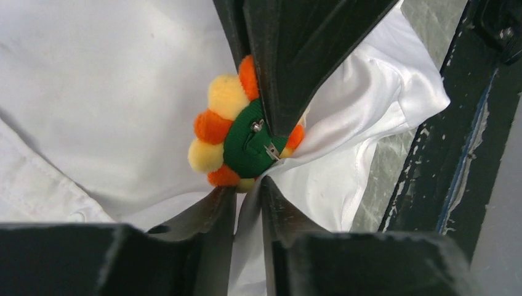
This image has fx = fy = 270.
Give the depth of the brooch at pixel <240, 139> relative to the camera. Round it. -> Looks like 5 inches.
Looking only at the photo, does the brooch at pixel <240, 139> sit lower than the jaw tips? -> No.
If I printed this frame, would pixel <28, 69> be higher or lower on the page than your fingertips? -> In the frame, pixel <28, 69> appears higher than the fingertips.
